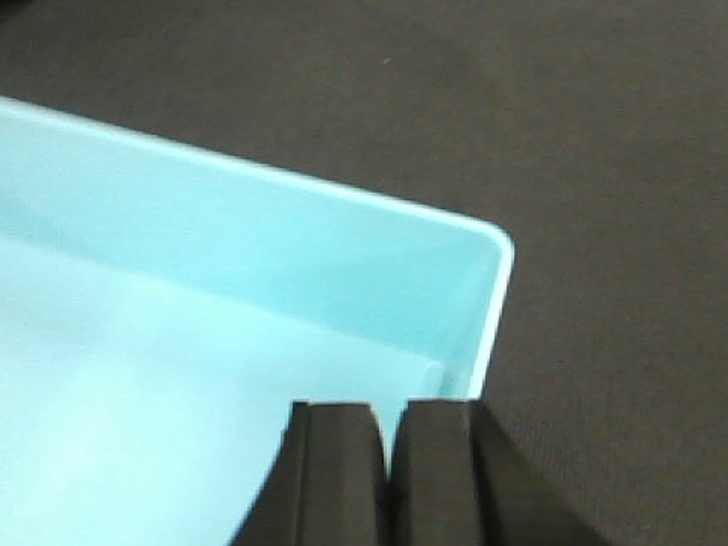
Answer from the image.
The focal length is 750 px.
the spot at pixel column 545, row 173 depth value (inches) = 17.7
the spot at pixel column 684, row 302 range from camera (inches) = 15.7
the spot at pixel column 70, row 132 depth (from camera) (inches) = 12.0
the spot at pixel column 243, row 417 depth from viewpoint (inches) = 13.3
